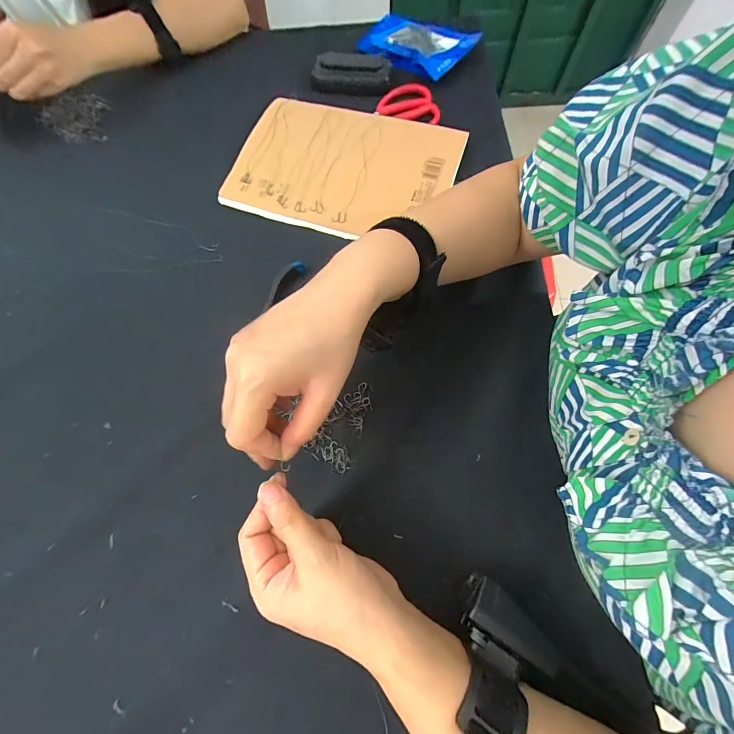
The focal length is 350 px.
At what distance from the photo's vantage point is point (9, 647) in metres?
0.273

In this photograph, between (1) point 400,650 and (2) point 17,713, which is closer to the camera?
(1) point 400,650

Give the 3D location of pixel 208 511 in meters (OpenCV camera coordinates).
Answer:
(-0.137, 0.125, 0.303)

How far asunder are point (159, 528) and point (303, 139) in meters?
0.456

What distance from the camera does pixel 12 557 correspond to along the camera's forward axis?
295 millimetres

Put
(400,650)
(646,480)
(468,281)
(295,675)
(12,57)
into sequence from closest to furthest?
(646,480) < (400,650) < (295,675) < (468,281) < (12,57)

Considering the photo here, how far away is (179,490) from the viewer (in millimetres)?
310

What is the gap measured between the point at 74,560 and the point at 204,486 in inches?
4.55

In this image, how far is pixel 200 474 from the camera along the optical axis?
31.5 cm

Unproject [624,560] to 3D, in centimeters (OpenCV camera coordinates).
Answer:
(12.9, 9.7, 17.5)

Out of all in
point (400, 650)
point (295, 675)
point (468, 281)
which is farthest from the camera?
point (468, 281)

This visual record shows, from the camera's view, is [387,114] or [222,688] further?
[387,114]

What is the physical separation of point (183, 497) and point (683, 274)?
0.383 m

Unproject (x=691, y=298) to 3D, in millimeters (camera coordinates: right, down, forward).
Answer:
(165, -35, 178)

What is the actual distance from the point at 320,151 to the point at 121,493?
0.424 m

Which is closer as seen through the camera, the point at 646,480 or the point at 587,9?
the point at 646,480

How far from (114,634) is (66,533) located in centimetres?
9.2

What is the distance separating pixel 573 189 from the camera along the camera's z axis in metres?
0.250

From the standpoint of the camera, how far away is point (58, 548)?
29.5 centimetres

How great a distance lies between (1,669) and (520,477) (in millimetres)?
439

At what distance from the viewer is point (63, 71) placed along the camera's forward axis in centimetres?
49.5

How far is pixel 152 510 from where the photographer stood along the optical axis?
30.7 centimetres

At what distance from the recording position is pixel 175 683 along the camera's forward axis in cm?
26.0
